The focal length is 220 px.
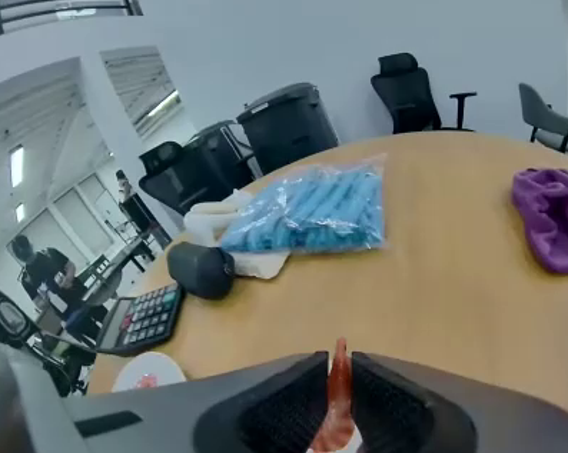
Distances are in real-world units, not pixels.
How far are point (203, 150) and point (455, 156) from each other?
69.22 inches

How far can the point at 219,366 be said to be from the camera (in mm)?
199

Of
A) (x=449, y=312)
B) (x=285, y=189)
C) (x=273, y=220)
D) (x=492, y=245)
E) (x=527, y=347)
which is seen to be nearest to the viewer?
(x=527, y=347)

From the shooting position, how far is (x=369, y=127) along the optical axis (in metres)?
1.755

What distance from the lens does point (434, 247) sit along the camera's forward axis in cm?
19.1

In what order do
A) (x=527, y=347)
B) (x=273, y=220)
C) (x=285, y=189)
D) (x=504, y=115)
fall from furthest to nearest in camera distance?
(x=504, y=115)
(x=285, y=189)
(x=273, y=220)
(x=527, y=347)

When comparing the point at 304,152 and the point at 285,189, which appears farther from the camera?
the point at 304,152

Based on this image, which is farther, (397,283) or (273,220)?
(273,220)

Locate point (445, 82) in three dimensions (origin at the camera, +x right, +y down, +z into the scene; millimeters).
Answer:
(1247, -1270, 1312)

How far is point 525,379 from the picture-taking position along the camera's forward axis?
0.061 meters

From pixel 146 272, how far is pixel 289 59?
1957 mm

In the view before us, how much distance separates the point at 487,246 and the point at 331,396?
207 millimetres

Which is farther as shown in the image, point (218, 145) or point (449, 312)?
point (218, 145)

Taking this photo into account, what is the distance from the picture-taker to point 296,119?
136.7 cm

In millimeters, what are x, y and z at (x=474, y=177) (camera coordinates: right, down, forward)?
(291, -87, 254)

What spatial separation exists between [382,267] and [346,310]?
61mm

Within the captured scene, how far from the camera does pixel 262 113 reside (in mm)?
1392

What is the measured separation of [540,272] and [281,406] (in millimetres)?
231

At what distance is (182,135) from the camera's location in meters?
4.092

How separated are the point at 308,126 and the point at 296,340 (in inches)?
56.97

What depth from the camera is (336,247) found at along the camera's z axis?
0.249m

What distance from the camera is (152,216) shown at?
8.222 feet

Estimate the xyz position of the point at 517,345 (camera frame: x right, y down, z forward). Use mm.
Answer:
(158, 82, 80)
